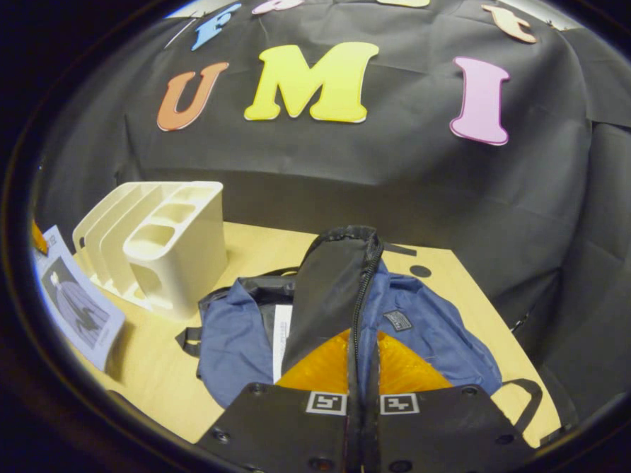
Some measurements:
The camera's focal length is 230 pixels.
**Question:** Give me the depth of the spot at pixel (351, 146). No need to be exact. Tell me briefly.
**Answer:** Around 0.55 m.

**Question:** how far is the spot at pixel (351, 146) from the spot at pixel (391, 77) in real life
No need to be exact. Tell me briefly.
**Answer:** 0.25 m

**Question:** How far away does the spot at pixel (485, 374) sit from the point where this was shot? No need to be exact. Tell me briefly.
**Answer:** About 0.18 m.

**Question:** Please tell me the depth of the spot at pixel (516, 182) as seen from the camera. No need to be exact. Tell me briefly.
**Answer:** Around 0.43 m.

